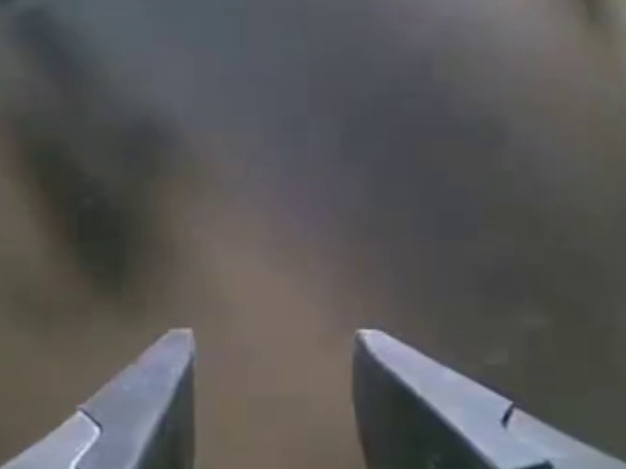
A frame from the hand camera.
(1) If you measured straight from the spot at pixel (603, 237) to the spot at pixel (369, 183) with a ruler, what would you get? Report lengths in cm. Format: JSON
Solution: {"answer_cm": 9.3}
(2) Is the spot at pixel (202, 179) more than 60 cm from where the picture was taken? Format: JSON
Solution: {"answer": false}
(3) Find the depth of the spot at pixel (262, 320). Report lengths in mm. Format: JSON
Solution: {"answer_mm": 272}
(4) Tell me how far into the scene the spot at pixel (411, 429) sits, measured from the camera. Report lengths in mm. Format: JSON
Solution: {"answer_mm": 83}
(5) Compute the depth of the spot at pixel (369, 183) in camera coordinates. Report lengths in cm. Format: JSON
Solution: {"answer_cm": 28.2}
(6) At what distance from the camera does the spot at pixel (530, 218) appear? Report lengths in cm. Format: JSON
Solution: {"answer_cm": 26.4}
